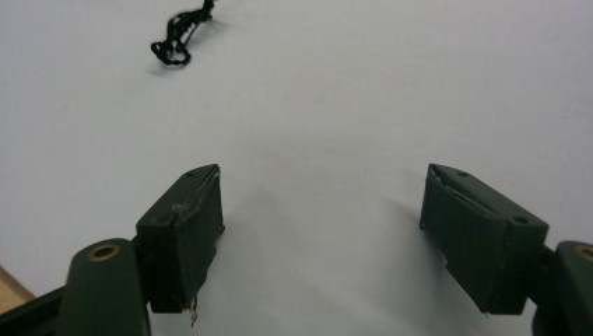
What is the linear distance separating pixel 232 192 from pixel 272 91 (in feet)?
0.204

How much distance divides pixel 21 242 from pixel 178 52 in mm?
121

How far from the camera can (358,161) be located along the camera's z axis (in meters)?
0.126

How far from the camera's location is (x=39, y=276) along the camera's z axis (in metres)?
0.098

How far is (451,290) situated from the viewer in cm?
9.5

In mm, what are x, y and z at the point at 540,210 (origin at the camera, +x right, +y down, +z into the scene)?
(91, 16, 112)

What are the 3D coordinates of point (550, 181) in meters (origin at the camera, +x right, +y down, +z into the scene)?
(0.101, 0.005, 0.120)

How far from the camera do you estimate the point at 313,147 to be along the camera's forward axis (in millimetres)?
131

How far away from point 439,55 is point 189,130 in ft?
0.474

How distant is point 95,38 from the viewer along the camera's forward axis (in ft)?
0.627

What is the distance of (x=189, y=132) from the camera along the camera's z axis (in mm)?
137

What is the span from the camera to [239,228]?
10.8cm

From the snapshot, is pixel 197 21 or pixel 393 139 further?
pixel 197 21

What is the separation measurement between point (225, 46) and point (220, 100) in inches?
1.95

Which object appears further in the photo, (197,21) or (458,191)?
(197,21)

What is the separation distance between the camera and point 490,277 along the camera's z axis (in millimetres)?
66

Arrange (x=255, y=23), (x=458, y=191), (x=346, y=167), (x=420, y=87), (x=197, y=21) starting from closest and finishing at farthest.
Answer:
(x=458, y=191) < (x=346, y=167) < (x=420, y=87) < (x=197, y=21) < (x=255, y=23)
